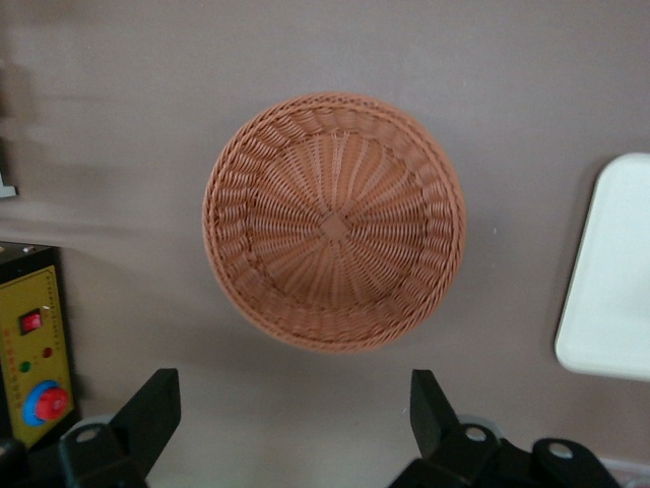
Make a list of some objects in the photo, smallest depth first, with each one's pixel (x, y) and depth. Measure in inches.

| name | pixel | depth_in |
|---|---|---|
| round wicker basket | [334, 222] | 18.7 |
| white plastic tray | [604, 326] | 19.0 |
| yellow black control box | [38, 404] | 20.3 |

